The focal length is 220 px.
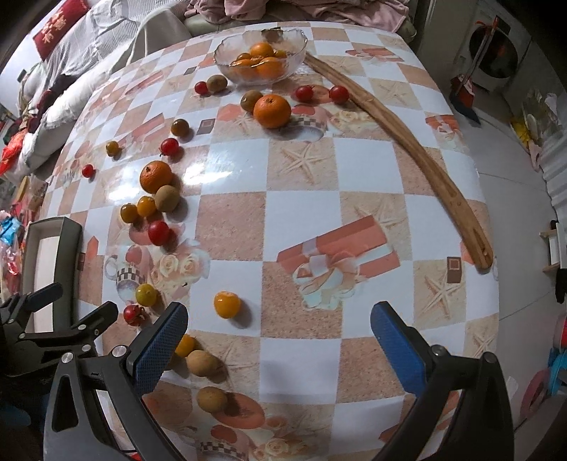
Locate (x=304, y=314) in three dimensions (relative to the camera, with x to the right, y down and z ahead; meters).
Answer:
(0.021, 0.058, 0.169)

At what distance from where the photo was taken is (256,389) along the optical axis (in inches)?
6.19

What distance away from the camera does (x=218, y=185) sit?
20.4cm

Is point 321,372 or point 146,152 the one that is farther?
point 146,152

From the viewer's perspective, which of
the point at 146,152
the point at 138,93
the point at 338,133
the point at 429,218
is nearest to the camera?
the point at 429,218

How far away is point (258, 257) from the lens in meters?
0.183

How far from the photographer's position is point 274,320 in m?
0.170

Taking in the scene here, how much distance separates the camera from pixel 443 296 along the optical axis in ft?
0.510

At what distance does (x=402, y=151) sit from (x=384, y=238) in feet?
0.339

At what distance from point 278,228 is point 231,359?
4.77 inches

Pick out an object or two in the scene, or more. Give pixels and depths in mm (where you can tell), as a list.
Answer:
- floor [514,160]
- glass bowl [227,48]
- long curved wooden stick [408,142]: 180 mm
- small orange fruit [227,304]: 159 mm

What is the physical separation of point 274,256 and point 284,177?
2.93 inches

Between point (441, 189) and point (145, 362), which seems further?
point (441, 189)

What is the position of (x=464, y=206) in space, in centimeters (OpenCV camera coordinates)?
(18.8, -3.6, 15.9)

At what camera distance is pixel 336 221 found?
18.3cm

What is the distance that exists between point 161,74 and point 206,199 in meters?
0.334

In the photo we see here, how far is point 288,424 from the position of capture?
14.5 cm

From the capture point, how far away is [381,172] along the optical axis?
18.9cm
